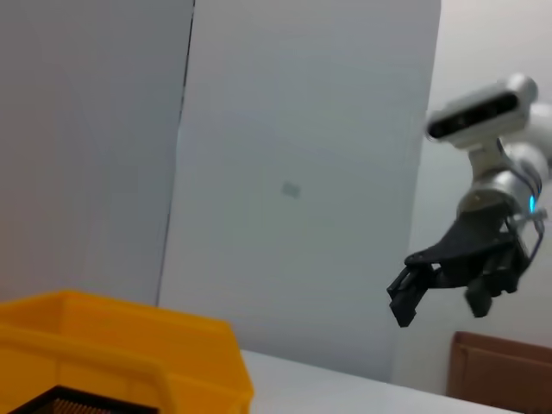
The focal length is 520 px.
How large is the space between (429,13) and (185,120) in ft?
1.424

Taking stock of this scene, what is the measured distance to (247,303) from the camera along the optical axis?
0.885 metres

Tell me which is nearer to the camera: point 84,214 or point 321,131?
point 84,214

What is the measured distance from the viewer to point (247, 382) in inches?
19.60

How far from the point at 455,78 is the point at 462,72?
0.125ft

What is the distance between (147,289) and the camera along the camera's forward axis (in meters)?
0.851

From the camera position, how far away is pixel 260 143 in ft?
2.887

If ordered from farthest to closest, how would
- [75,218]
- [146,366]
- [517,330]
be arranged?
[517,330] → [75,218] → [146,366]

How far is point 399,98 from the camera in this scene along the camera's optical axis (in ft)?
2.820

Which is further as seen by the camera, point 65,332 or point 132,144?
point 132,144

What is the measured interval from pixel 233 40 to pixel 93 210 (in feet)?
1.267

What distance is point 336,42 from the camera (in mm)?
867

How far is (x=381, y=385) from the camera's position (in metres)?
0.742

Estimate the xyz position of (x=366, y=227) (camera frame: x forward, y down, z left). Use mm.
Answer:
(867, 29, -159)

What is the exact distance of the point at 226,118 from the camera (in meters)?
0.884

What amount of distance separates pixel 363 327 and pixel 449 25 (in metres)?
1.709

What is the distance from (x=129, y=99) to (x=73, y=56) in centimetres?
12.8

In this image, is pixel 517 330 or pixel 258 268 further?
pixel 517 330

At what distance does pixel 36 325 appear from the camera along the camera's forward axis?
0.505 m

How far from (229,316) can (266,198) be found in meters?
0.208

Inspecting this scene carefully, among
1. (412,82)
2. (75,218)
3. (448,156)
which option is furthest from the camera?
(448,156)

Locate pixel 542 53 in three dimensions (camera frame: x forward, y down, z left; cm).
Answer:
(213.6, -63.2, -109.6)

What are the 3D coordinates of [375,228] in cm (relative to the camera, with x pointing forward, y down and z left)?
(86.5, 3.0, -17.4)
